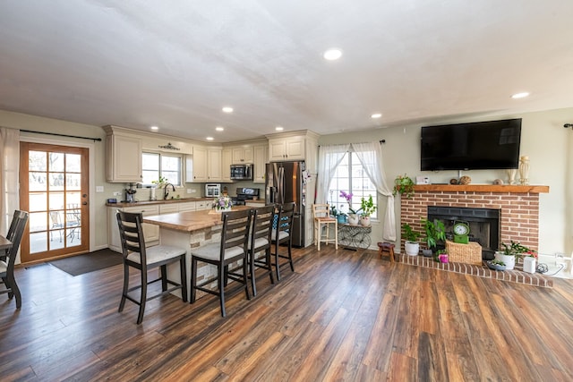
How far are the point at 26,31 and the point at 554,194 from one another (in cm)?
613

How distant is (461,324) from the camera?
2.25 meters

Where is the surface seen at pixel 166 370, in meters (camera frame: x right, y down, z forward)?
(-0.84, 1.27, 1.67)

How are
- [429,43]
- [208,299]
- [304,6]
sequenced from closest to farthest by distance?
[304,6] < [429,43] < [208,299]

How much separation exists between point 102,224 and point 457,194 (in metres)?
6.50

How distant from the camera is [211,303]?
2580mm

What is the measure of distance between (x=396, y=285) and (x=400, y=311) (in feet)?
2.21

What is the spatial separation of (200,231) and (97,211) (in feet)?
10.5

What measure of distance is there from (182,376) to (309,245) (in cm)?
355

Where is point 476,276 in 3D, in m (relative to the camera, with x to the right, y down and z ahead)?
(2.73, 1.23, 3.40)

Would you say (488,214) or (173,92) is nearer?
(173,92)

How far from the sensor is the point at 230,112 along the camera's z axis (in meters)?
3.53

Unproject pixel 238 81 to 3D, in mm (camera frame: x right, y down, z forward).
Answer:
(-499, -1138, 2477)

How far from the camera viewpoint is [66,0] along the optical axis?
1356 millimetres

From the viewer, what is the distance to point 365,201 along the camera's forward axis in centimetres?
479

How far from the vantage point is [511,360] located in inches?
70.1

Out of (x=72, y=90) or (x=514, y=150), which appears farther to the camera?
(x=514, y=150)

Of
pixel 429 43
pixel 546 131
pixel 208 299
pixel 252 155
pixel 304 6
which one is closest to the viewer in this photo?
pixel 304 6

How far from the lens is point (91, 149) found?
4.45 metres

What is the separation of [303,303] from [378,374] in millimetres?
1058

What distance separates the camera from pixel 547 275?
3.40 metres

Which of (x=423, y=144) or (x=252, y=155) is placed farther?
(x=252, y=155)

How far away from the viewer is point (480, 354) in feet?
6.06
